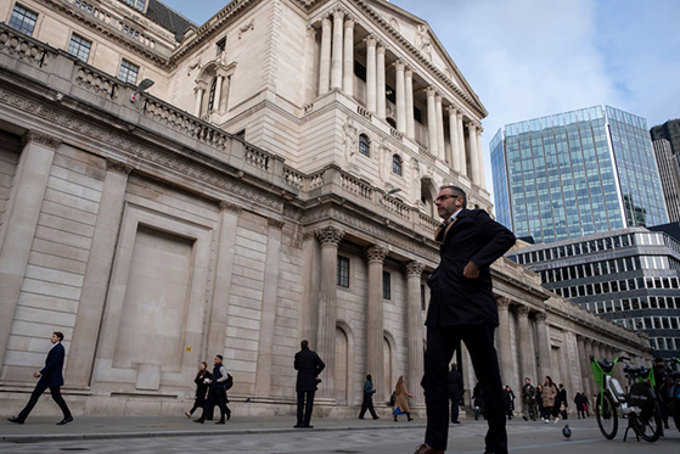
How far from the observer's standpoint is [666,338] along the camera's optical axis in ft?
227

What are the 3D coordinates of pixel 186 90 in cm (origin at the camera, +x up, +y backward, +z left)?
(917, -3316, 1031)

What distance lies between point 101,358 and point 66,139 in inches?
259

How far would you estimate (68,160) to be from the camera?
14797 millimetres

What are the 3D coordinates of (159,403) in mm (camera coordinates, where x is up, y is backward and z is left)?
(-5458, -15340, 5574)

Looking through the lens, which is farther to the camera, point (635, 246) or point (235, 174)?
point (635, 246)

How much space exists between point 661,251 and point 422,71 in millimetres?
55762

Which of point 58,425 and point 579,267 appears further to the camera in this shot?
point 579,267

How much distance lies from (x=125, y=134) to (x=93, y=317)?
5947mm

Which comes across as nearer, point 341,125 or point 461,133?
point 341,125

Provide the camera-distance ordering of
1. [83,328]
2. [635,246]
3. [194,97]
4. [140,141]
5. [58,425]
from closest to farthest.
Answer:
1. [58,425]
2. [83,328]
3. [140,141]
4. [194,97]
5. [635,246]

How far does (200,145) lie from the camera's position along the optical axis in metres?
18.5

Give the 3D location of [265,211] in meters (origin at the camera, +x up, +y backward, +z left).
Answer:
(0.65, -20.31, 3.05)

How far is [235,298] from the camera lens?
18.3 metres

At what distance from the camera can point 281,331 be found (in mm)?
19873

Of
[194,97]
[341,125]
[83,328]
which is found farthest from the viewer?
[194,97]

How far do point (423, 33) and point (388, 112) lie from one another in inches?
304

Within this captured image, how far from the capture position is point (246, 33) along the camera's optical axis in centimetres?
3006

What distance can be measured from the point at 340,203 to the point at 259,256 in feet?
13.9

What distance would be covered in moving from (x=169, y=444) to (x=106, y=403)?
8356 mm

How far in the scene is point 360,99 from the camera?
32277mm

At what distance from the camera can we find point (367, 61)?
31.2m

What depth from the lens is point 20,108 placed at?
13.9 m
